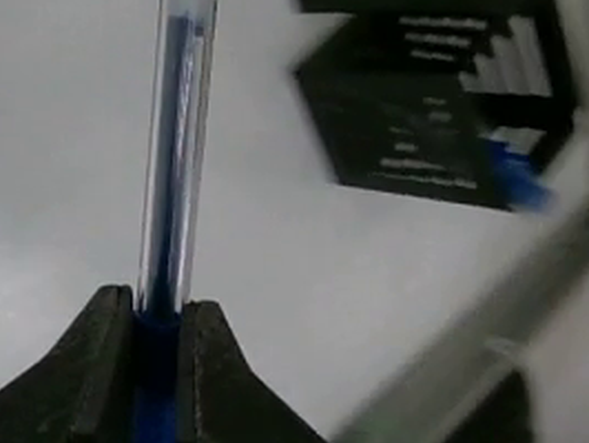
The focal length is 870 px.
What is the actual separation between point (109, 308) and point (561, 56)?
0.355 m

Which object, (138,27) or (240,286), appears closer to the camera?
(138,27)

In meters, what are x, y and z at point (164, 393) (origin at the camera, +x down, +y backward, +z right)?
(0.025, -0.125, -0.019)

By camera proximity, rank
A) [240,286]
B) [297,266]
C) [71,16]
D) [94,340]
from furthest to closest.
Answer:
[297,266] > [240,286] > [71,16] > [94,340]

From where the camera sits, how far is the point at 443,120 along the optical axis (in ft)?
1.302

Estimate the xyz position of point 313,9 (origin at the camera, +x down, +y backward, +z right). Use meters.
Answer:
(-0.105, -0.436, 0.009)

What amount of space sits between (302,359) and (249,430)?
40.5cm

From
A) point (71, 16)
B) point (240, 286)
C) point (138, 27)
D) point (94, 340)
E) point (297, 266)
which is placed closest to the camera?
point (94, 340)

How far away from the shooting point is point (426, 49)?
40.8 cm

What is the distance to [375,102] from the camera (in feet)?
1.374

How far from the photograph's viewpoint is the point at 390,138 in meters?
0.429

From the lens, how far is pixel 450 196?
0.428 m

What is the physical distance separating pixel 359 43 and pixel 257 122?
6.4 cm

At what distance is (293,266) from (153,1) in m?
0.164

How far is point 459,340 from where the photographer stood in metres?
0.602

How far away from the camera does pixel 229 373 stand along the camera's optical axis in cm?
10.3

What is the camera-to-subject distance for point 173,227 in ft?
0.434

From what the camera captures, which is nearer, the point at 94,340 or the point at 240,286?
the point at 94,340

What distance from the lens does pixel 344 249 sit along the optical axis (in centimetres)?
49.9

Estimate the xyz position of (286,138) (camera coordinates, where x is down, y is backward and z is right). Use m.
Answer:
(-0.043, -0.452, -0.005)

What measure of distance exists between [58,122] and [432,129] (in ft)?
0.551

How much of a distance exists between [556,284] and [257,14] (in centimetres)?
37.2

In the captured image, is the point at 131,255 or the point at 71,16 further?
the point at 131,255
